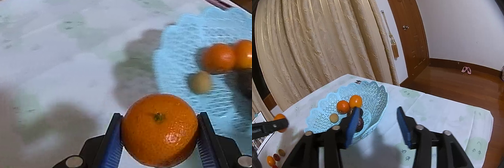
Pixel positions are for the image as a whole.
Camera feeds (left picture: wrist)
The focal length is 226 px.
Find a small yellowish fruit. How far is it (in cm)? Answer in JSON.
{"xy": [201, 81], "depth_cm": 25.0}
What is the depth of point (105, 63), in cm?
28.8
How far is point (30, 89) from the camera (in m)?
0.25
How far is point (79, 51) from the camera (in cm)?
29.8
